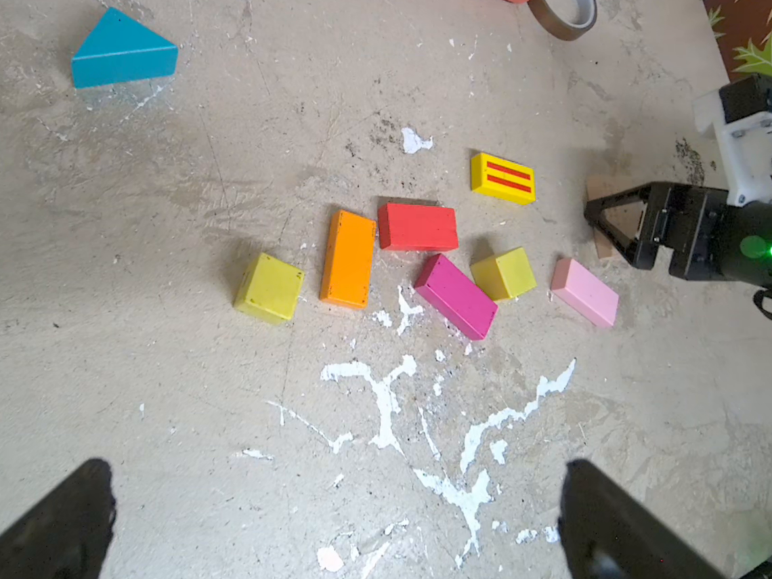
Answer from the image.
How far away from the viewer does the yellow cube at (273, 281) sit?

Approximately 26.2 cm

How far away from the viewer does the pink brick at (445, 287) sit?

Approximately 32.9 cm

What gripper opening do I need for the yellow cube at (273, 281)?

Approximately 3.4 cm

